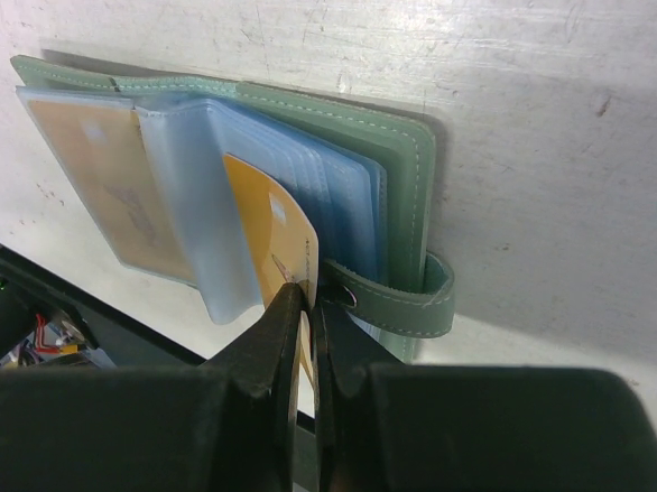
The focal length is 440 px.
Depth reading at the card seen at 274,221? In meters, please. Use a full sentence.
Seen from the camera, the card seen at 274,221 lies at a depth of 0.140 m.

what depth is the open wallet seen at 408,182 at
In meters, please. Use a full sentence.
The open wallet seen at 408,182 is at a depth of 0.108 m.

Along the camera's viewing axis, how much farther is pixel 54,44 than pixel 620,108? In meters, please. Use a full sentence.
Subtracting the depth of pixel 620,108 from that of pixel 54,44 gives 0.074 m.

